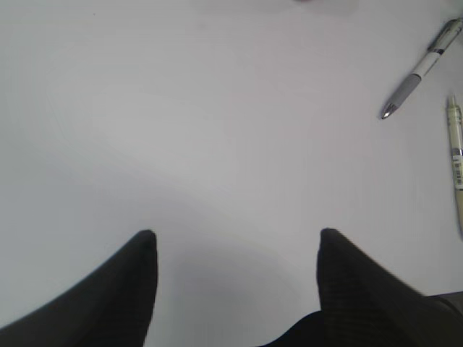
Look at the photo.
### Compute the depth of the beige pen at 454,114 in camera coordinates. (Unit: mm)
347 mm

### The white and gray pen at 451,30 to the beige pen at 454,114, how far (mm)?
83 mm

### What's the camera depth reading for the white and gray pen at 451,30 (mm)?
349 mm

